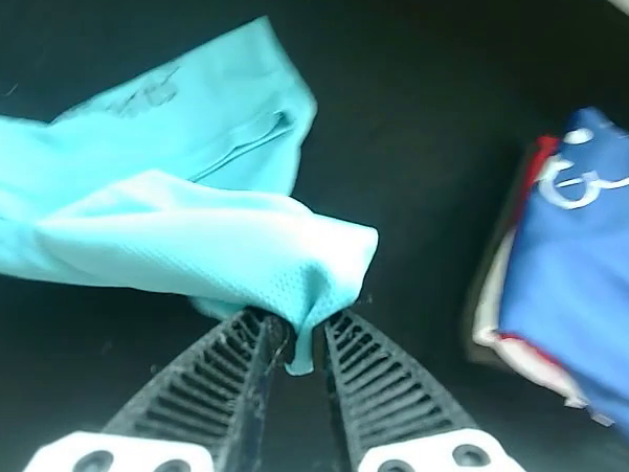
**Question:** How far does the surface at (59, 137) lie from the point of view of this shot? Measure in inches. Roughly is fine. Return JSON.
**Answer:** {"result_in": 11}

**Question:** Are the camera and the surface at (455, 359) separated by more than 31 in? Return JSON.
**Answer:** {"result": false}

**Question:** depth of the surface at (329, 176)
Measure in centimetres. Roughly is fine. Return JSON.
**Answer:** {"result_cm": 33}

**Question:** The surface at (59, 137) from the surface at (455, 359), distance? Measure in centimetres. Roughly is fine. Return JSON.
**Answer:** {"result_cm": 29}

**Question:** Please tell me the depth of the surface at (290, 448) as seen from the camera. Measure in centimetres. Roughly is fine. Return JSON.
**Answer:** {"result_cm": 31}

